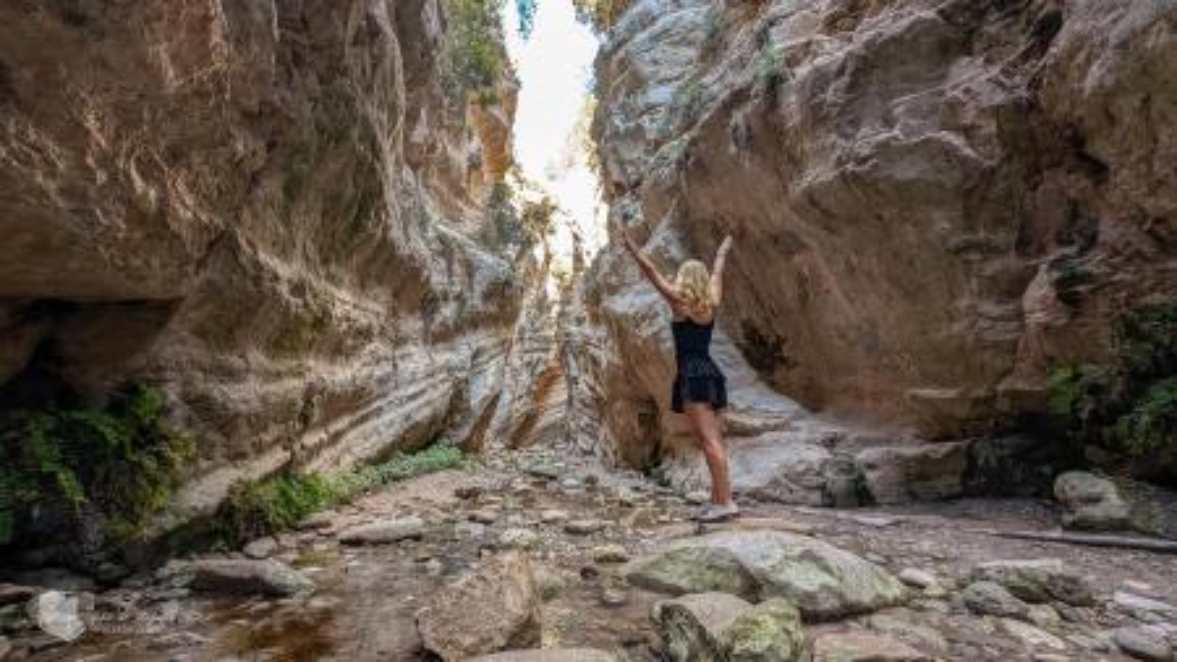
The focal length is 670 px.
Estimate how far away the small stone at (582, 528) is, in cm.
491.8
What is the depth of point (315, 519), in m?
5.426
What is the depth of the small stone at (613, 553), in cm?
408.6
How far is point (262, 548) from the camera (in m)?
4.613
